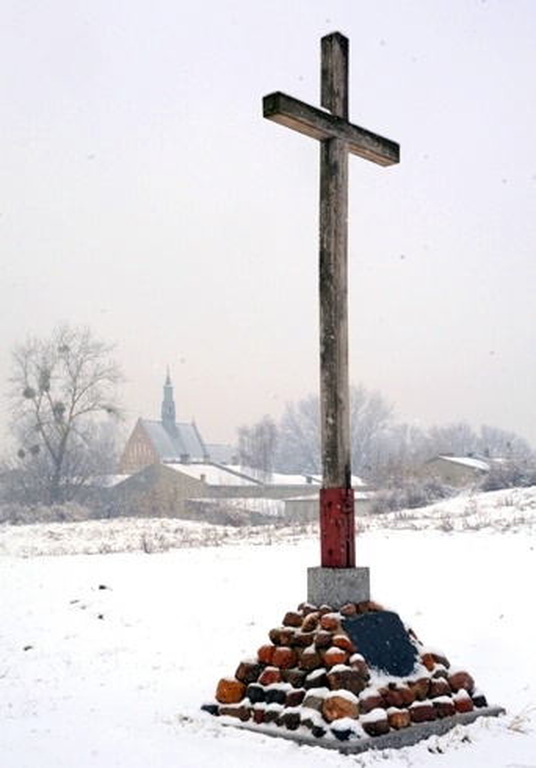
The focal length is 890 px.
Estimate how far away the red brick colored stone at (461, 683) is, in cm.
662.9
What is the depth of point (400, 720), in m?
5.71
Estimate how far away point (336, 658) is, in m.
5.85
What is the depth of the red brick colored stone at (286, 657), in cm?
623.4
